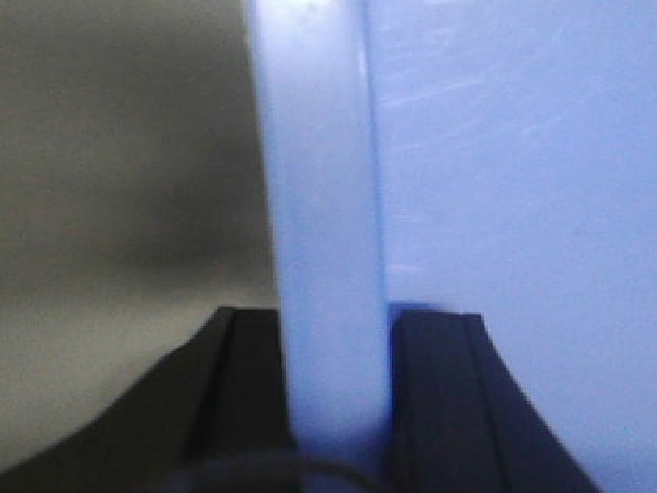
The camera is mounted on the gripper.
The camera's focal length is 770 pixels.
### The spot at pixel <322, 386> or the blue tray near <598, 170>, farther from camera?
blue tray near <598, 170>

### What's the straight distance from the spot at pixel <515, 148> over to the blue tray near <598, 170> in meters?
0.017

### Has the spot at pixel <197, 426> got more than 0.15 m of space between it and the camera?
No

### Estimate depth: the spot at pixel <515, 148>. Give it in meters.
0.152

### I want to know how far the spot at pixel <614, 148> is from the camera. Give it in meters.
0.153

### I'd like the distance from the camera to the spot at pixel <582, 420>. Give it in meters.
0.171

